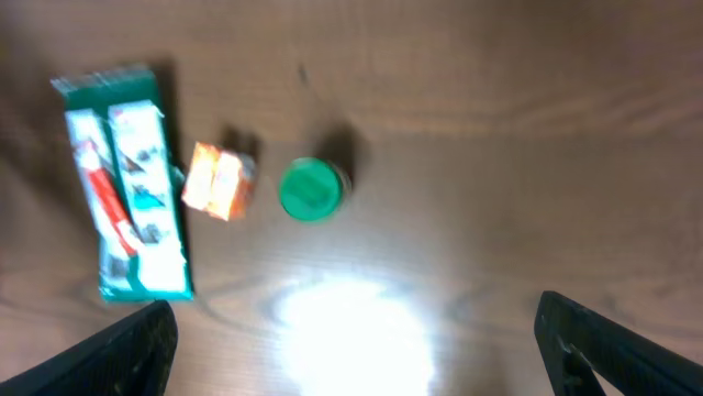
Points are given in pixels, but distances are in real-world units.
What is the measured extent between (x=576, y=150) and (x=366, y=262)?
10.76 inches

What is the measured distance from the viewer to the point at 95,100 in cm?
45.1

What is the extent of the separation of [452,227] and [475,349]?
149 millimetres

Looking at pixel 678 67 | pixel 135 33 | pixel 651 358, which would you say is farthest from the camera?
pixel 135 33

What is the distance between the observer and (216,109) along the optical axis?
0.472 meters

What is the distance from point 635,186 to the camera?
0.389 meters

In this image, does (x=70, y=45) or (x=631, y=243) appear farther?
(x=70, y=45)

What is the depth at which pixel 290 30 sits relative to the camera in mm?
451

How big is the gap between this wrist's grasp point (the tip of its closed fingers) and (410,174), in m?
0.350

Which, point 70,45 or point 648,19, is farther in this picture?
point 70,45

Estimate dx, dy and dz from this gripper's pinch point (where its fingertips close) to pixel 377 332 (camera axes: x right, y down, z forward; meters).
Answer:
(0.037, 0.135, 0.350)

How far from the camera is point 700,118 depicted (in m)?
0.376

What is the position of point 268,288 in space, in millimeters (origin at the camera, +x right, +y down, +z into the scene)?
(-105, 121, 468)

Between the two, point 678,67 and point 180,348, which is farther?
point 180,348

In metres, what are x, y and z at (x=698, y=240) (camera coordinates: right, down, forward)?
(0.376, 0.047, 0.380)

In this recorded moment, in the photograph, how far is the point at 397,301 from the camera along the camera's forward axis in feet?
1.440

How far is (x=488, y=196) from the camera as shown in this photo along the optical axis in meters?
0.416

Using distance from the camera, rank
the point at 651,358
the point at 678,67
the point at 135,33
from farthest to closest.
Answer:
the point at 135,33 → the point at 678,67 → the point at 651,358

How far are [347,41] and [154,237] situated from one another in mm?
353

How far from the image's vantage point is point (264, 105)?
0.460m

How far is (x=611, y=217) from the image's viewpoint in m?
0.394

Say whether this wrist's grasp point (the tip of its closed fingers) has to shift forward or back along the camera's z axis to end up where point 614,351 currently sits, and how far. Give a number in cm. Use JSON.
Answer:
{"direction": "back", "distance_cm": 2.9}

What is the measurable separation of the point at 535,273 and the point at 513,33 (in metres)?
0.277

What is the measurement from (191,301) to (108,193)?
0.592 feet

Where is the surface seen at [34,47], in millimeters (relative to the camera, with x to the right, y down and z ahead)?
(-460, -218, 519)

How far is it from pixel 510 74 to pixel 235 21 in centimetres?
34.9

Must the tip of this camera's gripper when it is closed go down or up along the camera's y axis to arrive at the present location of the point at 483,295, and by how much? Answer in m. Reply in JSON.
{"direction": "down", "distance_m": 0.082}
